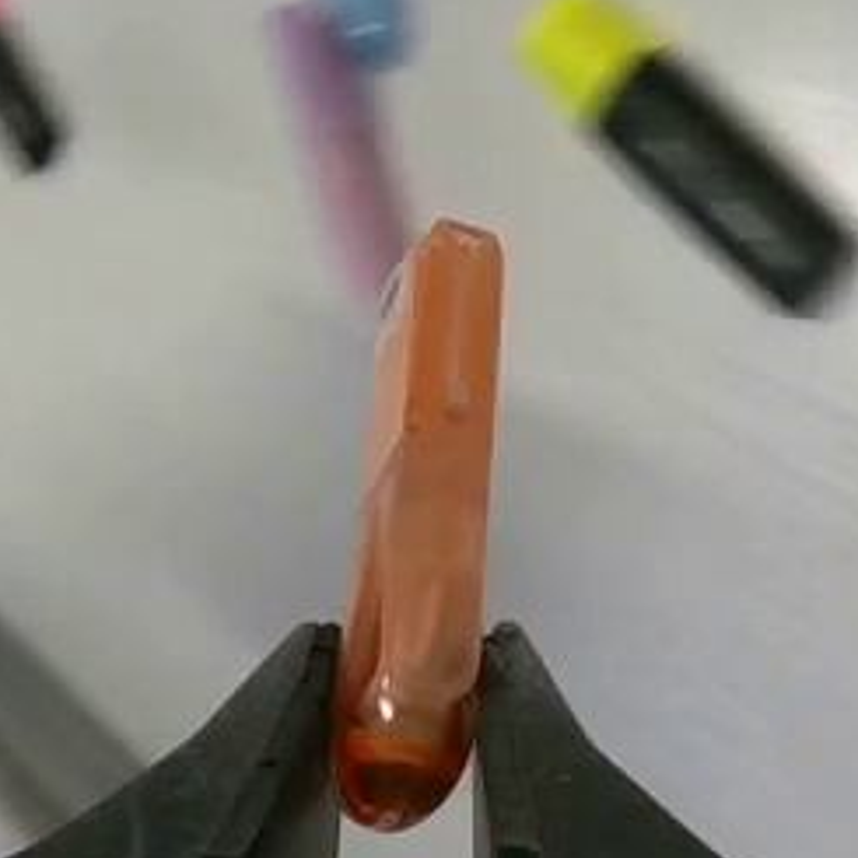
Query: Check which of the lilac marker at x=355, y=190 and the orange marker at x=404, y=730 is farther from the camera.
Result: the lilac marker
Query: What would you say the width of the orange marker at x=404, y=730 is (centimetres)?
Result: ~1.3 centimeters
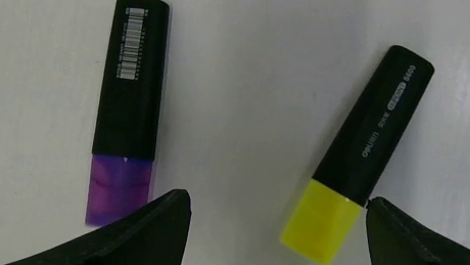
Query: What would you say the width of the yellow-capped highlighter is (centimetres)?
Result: ~2.5 centimeters
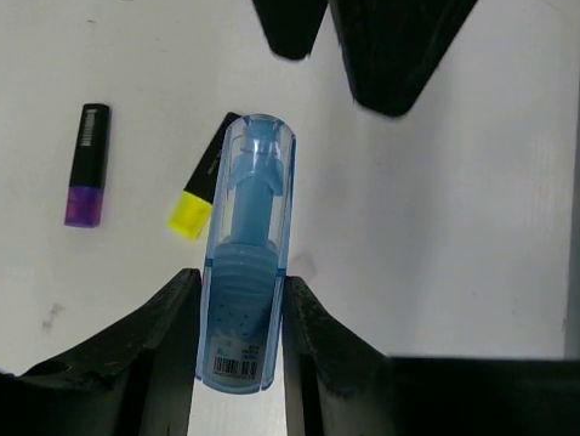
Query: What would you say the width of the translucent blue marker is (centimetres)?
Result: ~2.5 centimeters
